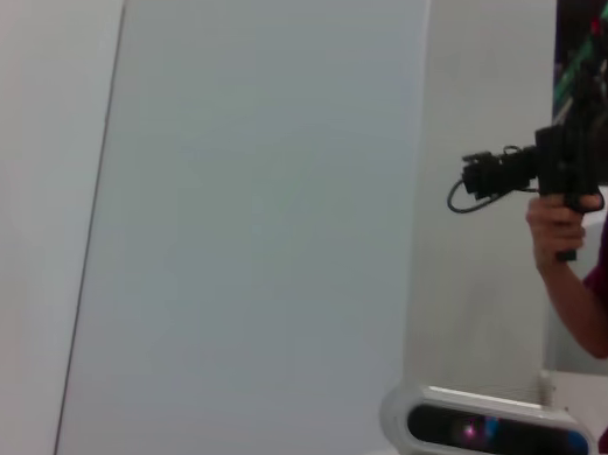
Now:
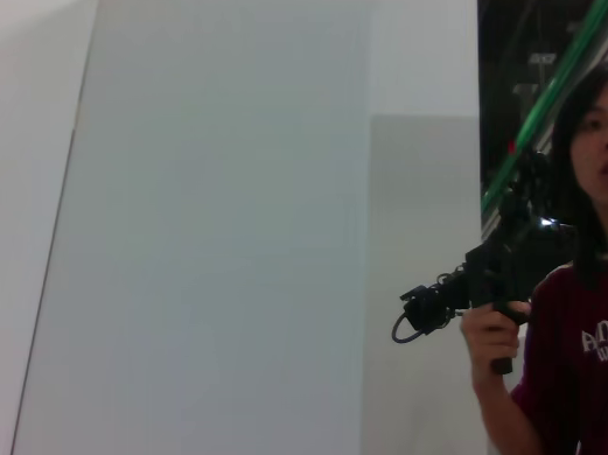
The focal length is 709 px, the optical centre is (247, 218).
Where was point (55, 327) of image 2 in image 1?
[111, 204]
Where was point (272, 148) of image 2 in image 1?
[324, 25]
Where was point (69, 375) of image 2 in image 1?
[125, 249]
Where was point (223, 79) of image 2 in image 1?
out of view
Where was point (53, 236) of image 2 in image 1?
[106, 116]
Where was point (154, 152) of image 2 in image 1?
[203, 30]
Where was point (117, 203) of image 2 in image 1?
[167, 84]
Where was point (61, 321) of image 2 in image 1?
[116, 199]
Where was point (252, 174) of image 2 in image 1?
[303, 52]
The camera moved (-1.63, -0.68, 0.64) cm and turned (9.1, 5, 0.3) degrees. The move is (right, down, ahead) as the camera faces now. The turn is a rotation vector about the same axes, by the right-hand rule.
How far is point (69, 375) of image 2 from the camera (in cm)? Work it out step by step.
Match in image 1: (125, 249)
Lens distortion: small
With the camera's turn undone = (125, 249) rotated by (-9.1, -5, -0.3) degrees = (57, 366)
Disparity in x = 57 - 69 = -12 px
Pixels from centre = 57 - 247 = -190 px
Depth = (focal length × move right - pixels from centre × move ahead) / disparity = (709 × (-1.63) - (-190) × 0.64) / (-12) = (-1155.67 - (-121.6)) / (-12) = -1034.07 / (-12) = 86.2 cm
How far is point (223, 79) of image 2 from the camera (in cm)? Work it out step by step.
Match in image 1: out of view, so can't triangulate
Depth by eye ≈ 99.0 cm
